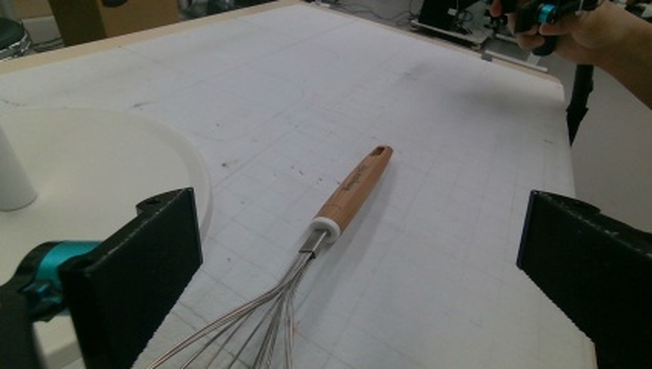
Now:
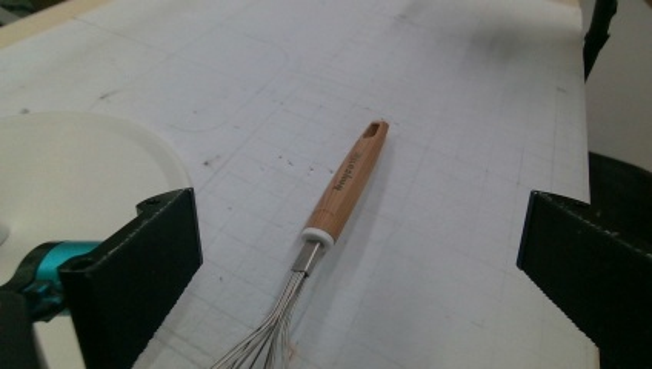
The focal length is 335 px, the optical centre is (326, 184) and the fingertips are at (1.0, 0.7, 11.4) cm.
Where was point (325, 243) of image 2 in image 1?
[332, 232]
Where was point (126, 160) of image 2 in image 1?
[154, 153]
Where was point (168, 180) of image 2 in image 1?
[190, 174]
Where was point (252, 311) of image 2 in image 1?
[257, 290]
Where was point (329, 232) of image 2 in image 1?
[337, 222]
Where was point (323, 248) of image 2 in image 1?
[330, 237]
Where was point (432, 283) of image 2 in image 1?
[432, 284]
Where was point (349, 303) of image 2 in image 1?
[351, 292]
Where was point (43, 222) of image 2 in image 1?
[71, 193]
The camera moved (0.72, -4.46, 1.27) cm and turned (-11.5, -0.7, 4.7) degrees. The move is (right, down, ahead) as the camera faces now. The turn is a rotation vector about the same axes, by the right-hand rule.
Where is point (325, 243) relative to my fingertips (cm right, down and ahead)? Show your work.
Same point in image 1: (332, 232)
Lens distortion: small
Without the rotation = (332, 232) rotated by (11.5, 0.7, -4.7) degrees = (337, 164)
Shift in y = 164 - 243 = -79 px
Pixels from centre = 164 - 184 = -20 px
Depth = (focal length × move down - pixels from centre × move ahead) / shift = (335 × (-4.46) - (-20) × 1.27) / (-79) = (-1494.1 - (-25.4)) / (-79) = -1468.7 / (-79) = 18.6 cm
Right of the camera = (x - centre x) × depth / focal length = (325 - 326) × 18.6 / 335 = -0.1 cm
Down from the camera = (y - centre y) × depth / focal length = (243 - 184) × 18.6 / 335 = 3.3 cm
Offset = (right, down, depth) - fingertips = (-0.1, 3.3, 18.6) - (1.0, 0.7, 11.4) = (-1.1, 2.6, 7.2) cm
Between the fingers? no
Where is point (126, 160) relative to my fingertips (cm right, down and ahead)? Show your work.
Same point in image 1: (154, 153)
Lens distortion: small
Without the rotation = (154, 153) rotated by (11.5, 0.7, -4.7) degrees = (148, 98)
Shift in y = 98 - 160 = -62 px
Pixels from centre = 98 - 184 = -86 px
Depth = (focal length × move down - pixels from centre × move ahead) / shift = (335 × (-4.46) - (-86) × 1.27) / (-62) = (-1494.1 - (-109.22)) / (-62) = -1384.88 / (-62) = 22.3 cm
Right of the camera = (x - centre x) × depth / focal length = (126 - 326) × 22.3 / 335 = -13.3 cm
Down from the camera = (y - centre y) × depth / focal length = (160 - 184) × 22.3 / 335 = -1.6 cm
Offset = (right, down, depth) - fingertips = (-13.3, -1.6, 22.3) - (1.0, 0.7, 11.4) = (-14.3, -2.3, 10.9) cm
Between the fingers? no
